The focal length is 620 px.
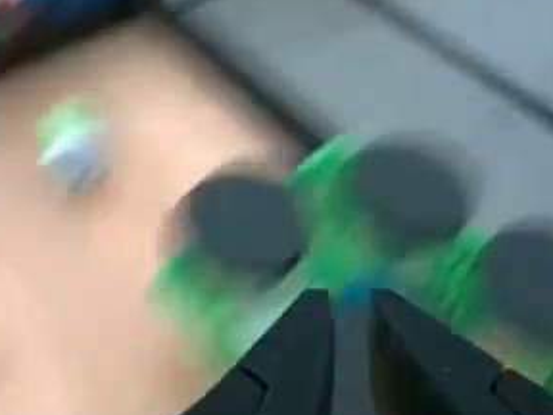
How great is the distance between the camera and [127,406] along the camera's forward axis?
10.46 inches

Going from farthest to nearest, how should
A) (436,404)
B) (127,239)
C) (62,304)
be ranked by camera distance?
1. (127,239)
2. (62,304)
3. (436,404)

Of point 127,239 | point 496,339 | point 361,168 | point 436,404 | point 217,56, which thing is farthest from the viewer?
point 217,56

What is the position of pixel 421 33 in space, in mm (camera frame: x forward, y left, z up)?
(1840, -431, 516)

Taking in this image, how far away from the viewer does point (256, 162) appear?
0.357m

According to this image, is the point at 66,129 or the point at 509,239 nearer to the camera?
the point at 509,239

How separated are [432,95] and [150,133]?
1.399m

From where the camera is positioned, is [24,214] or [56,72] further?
[56,72]

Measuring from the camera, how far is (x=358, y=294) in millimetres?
225

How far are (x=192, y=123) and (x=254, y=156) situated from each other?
4.7cm

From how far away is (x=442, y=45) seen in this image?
1797 millimetres

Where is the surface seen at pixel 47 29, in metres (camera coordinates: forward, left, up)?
(0.389, 0.143, 0.111)

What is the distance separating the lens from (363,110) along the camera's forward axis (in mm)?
1617

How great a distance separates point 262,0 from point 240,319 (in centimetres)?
185.3

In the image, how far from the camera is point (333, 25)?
186.5cm

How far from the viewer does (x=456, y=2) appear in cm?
194.7

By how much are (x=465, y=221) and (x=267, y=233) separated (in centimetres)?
6.4

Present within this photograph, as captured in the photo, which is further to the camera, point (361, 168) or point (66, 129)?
point (66, 129)

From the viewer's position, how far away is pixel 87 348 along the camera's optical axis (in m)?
0.283

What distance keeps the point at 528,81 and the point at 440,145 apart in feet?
1.242

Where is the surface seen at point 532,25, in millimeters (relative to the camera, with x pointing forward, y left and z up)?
(1856, -773, 547)

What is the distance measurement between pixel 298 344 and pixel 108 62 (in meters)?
0.374

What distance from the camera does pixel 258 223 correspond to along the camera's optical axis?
197 mm
